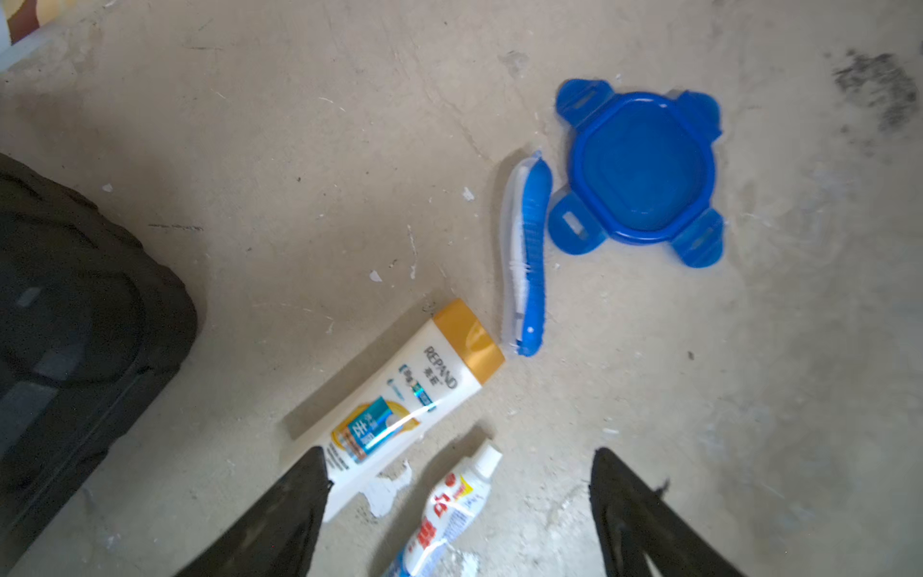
Question: I need to line up with the loose blue clip lid seen at (642, 164). How far sideways in millimetres?
Answer: right 110

Question: For a straight-on approach to the toothpaste tube seen at (449, 514), what lateral and vertical repositioning does the gripper need first in millimetres?
Answer: left 5, then down 84

Question: by how far is the blue toothbrush seen at (529, 254) above or below the gripper axis in the wrist cam image
[millimetres]
Answer: up 21

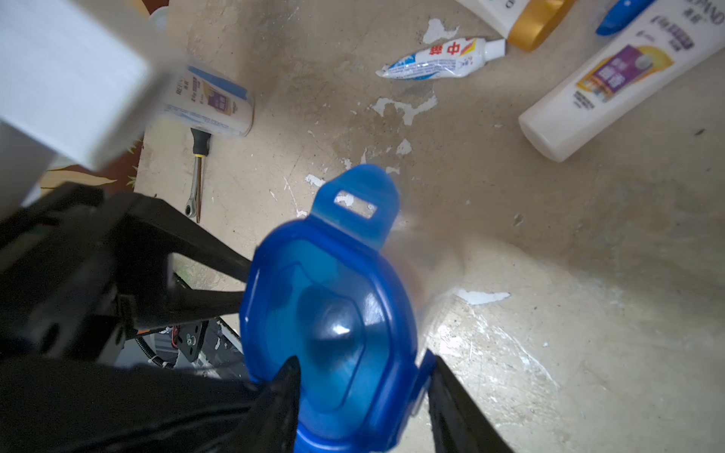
Question: I need to line up with the orange-tan cap seen at (521, 20). How far sideways in millimetres?
Answer: right 110

Question: For a straight-on approach to the bigger white bottle seen at (611, 78), what lateral and vertical repositioning does the gripper need first in millimetres?
Answer: right 144, then up 93

Question: by how far is the toothpaste tube seen at (439, 59) above or below the gripper axis in the wrist cam image
[millimetres]
Answer: up 109

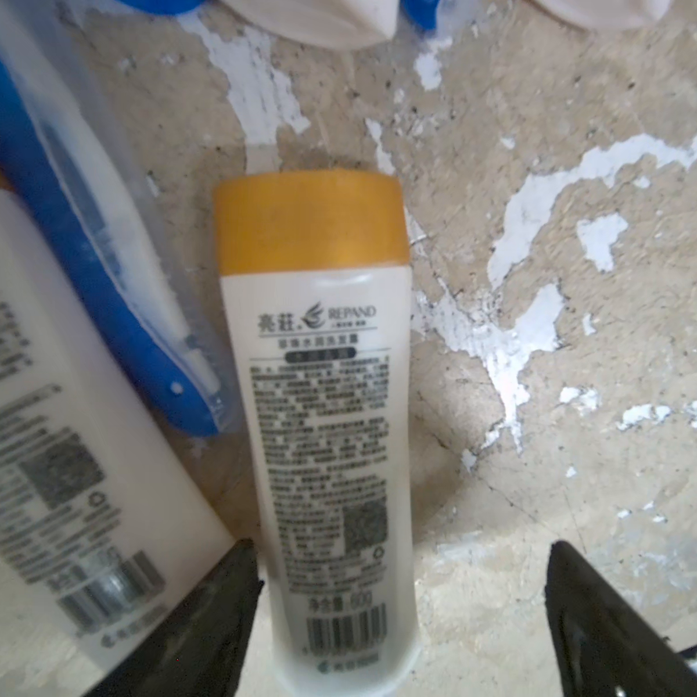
Question: I need to line up with the orange-capped bottle seen at (324, 392). How far sideways in millimetres?
Answer: left 16

Question: by how far is the orange-capped bottle seen at (324, 392) above or below the gripper axis in the wrist cam image
[millimetres]
Answer: up 42

